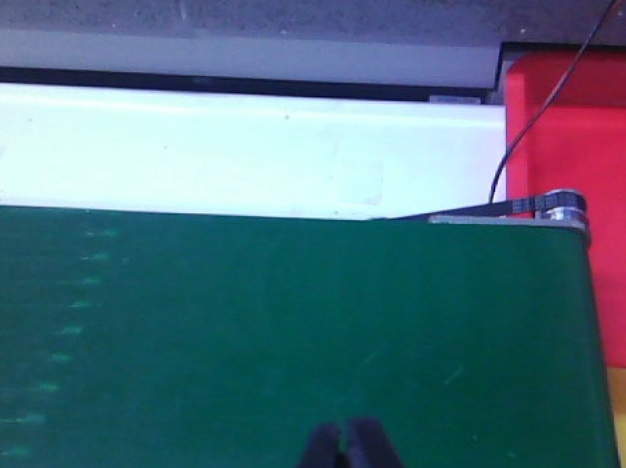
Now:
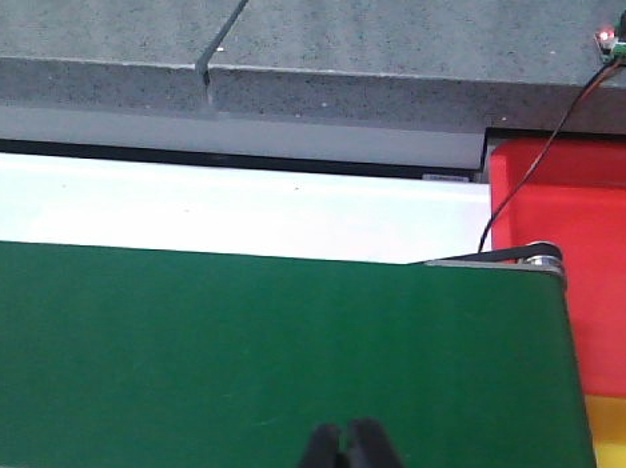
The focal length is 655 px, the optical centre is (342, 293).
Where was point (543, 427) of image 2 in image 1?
[562, 421]
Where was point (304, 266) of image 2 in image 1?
[292, 226]
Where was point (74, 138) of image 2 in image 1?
[35, 61]
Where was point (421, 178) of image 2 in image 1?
[427, 100]
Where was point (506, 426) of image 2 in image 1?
[520, 420]
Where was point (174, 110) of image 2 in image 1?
[143, 28]
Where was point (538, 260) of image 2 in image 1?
[559, 213]
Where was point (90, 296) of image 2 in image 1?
[51, 268]
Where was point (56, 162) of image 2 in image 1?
[19, 89]
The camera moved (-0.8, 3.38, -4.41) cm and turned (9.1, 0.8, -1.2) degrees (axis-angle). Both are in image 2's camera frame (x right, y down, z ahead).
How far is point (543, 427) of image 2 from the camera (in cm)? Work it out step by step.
Match in image 1: (562, 421)
Lens distortion: small
Without the rotation = (562, 421) rotated by (-9.1, -0.8, 1.2) degrees = (558, 537)
Parallax in y = 537 - 427 = 110 px
Pixels from centre = 537 - 293 = 244 px
Depth = (focal length * move down - pixels from centre * move ahead) / parallax = (655 * 3.38 - 244 * (-4.41)) / 110 = (2213.9 - (-1076.04)) / 110 = 3289.94 / 110 = 29.9 cm
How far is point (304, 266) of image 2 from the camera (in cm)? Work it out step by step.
Match in image 1: (292, 226)
Lens distortion: small
Without the rotation = (292, 226) rotated by (-9.1, -0.8, 1.2) degrees = (283, 329)
Parallax in y = 329 - 266 = 63 px
Pixels from centre = 329 - 293 = 36 px
Depth = (focal length * move down - pixels from centre * move ahead) / parallax = (655 * 3.38 - 36 * (-4.41)) / 63 = (2213.9 - (-158.76)) / 63 = 2372.66 / 63 = 37.7 cm
